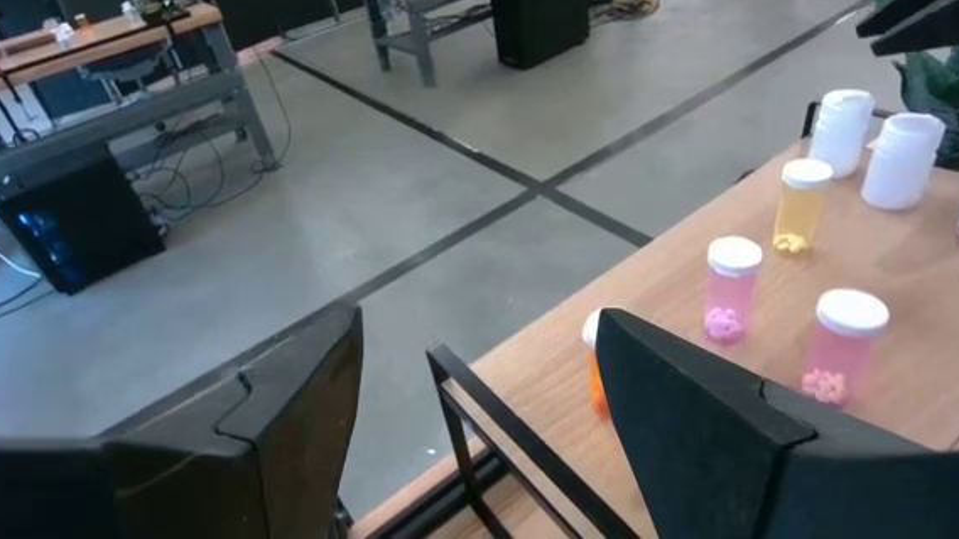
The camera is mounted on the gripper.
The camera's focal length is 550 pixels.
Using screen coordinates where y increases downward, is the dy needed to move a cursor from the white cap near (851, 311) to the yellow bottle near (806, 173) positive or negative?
negative

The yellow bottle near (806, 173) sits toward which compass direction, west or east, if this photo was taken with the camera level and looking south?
west

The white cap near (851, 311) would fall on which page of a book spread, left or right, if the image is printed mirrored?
left

